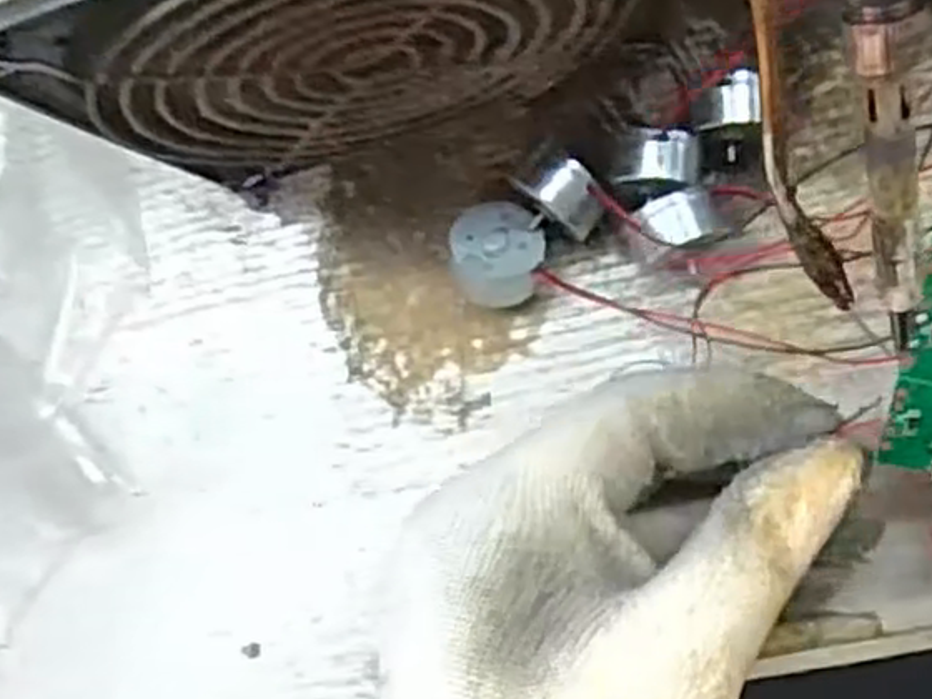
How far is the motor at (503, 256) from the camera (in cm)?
28.1
